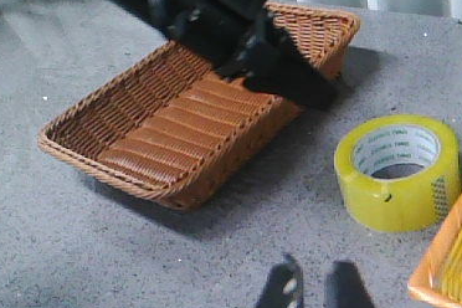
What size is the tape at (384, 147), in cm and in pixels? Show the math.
True span: about 10.4 cm
Edge pixels: (337, 177), (458, 168)
Apparent span = sqrt((458 - 337)^2 + (177 - 168)^2) = 121 px
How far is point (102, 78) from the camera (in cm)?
89.9
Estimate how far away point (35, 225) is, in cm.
65.9
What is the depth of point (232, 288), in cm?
52.6
